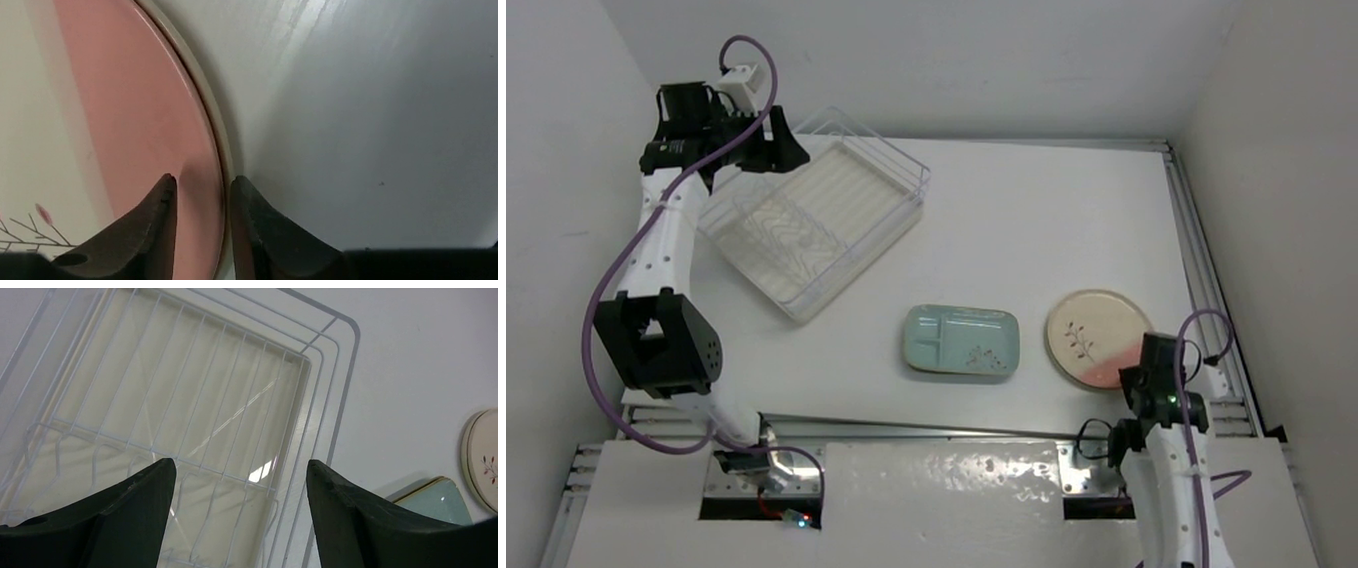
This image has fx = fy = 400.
The gap from the gripper tips to the round plate at 29,79 is around 3.8 in.
